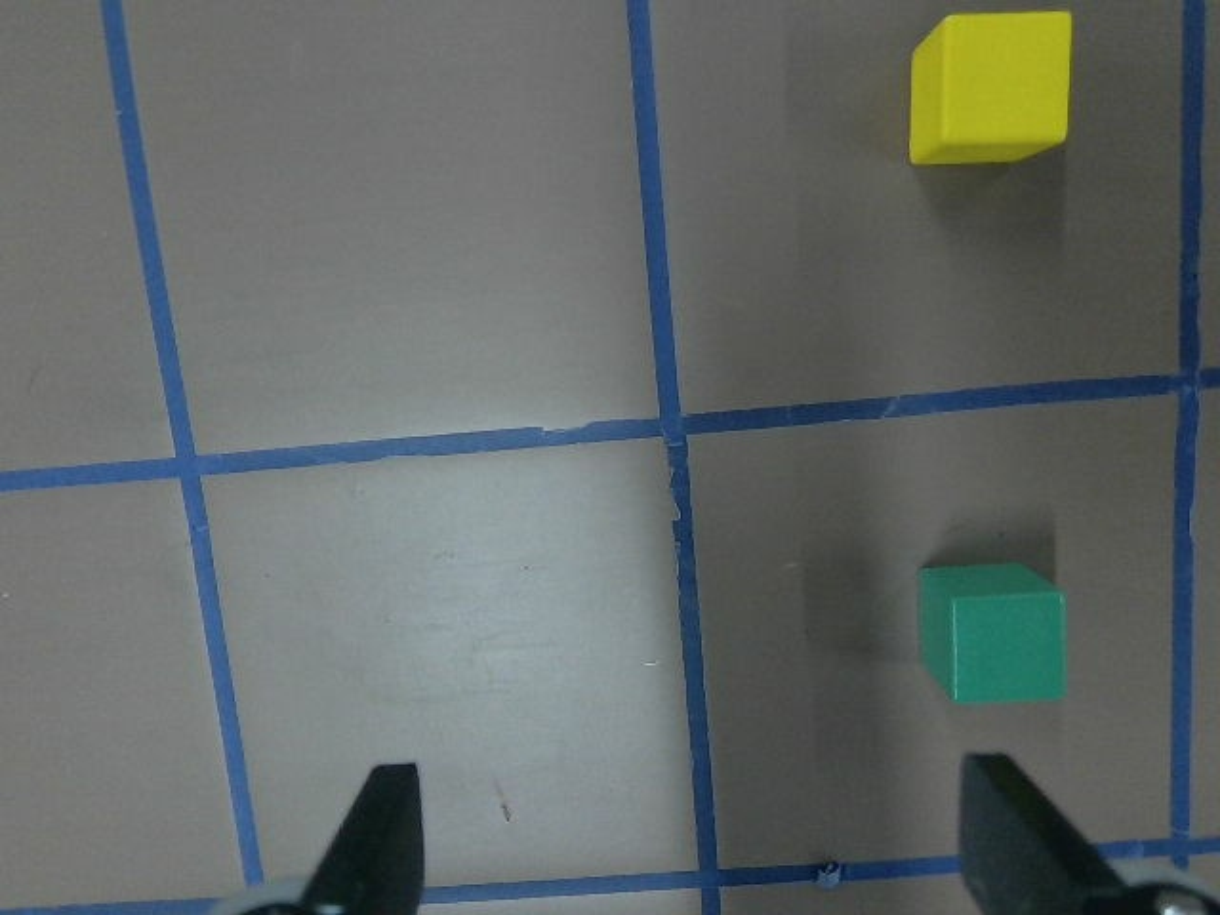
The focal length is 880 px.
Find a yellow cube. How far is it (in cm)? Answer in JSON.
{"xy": [988, 71], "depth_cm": 35.0}
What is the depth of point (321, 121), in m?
0.407
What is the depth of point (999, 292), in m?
0.410
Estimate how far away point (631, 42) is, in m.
0.397
